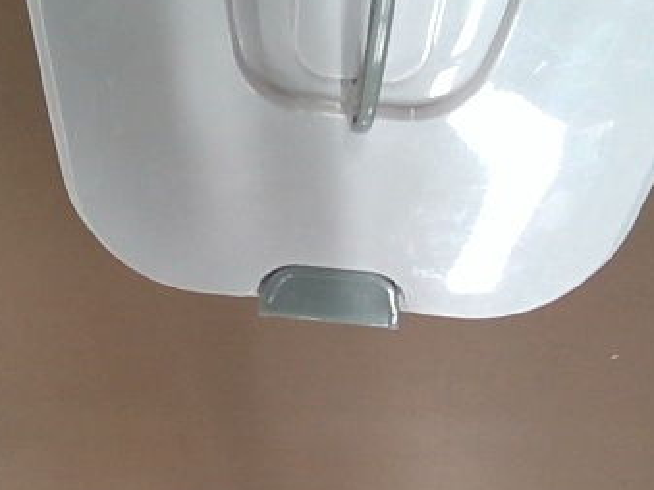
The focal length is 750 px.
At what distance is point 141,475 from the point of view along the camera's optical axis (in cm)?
70.3

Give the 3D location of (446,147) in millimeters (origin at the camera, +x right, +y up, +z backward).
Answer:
(44, 36, -291)

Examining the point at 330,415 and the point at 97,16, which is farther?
the point at 330,415

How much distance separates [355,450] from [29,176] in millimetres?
360

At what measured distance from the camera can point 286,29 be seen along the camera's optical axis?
0.267 metres

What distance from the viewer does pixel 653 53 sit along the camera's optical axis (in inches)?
10.48

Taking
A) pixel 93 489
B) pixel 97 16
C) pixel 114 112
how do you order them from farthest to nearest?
pixel 93 489 > pixel 114 112 > pixel 97 16

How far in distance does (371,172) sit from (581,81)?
0.080m

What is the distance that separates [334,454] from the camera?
2.173 ft

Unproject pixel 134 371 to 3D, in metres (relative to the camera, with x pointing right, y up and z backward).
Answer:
(-0.161, -0.105, -0.606)

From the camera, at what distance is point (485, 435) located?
2.086 ft

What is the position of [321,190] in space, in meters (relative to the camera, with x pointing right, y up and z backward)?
(-0.003, 0.021, -0.305)

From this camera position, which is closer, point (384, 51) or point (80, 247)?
point (384, 51)

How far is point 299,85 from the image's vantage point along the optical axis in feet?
0.917

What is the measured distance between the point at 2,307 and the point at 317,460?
0.305 meters

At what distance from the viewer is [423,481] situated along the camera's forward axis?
680 mm

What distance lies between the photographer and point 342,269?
12.99 inches

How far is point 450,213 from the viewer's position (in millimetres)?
309

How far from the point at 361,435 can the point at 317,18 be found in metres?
0.450

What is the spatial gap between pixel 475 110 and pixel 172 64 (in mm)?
111

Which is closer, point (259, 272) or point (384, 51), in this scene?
point (384, 51)

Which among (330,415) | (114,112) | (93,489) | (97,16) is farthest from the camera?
(93,489)

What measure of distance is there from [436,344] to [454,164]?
0.971 feet
